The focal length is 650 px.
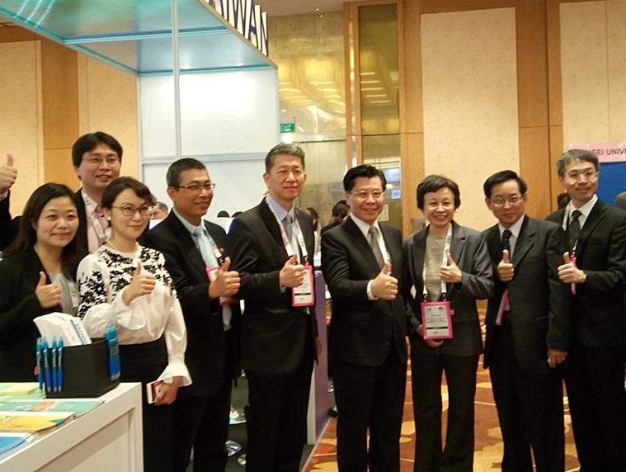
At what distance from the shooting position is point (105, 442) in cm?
157

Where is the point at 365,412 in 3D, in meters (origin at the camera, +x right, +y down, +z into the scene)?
(0.22, 0.73, 2.69)

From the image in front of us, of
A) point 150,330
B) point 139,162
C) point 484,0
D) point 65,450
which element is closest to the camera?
point 65,450

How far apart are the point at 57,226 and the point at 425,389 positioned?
1663mm

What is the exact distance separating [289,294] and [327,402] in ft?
6.93

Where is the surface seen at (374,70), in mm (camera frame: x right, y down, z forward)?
(895, -2391, 9321)

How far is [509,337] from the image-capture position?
2819 millimetres

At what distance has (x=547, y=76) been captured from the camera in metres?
8.94

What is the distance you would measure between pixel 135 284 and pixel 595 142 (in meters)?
8.04

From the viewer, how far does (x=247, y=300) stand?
253cm

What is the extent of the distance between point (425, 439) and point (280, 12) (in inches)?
315

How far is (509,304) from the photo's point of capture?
2.77 meters

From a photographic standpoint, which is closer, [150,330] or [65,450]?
[65,450]

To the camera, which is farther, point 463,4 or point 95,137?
point 463,4

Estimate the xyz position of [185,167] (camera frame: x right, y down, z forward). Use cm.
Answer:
(-50, -27, 257)

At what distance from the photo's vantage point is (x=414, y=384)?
2886 mm

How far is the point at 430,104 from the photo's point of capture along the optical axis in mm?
9254

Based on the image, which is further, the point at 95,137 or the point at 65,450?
the point at 95,137

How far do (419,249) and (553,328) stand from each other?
65 centimetres

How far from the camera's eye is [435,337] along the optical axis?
2707 mm

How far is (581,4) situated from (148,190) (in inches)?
330

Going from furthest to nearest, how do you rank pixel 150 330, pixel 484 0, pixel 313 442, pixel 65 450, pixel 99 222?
pixel 484 0, pixel 313 442, pixel 99 222, pixel 150 330, pixel 65 450

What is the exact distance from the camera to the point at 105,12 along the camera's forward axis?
3959mm
